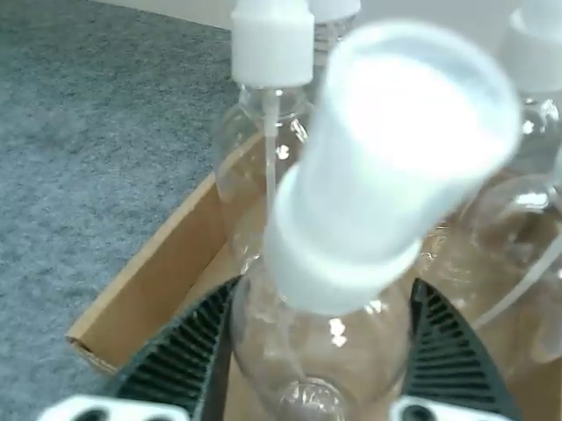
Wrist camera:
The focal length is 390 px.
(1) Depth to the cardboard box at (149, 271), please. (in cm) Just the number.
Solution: 14.4
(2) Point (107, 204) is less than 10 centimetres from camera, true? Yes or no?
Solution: No
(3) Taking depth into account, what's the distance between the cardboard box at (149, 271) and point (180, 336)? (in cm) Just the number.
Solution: 6.1
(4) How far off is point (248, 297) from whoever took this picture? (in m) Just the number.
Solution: 0.095
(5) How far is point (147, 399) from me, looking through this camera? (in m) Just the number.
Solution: 0.075
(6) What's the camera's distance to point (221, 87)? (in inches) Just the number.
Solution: 12.0
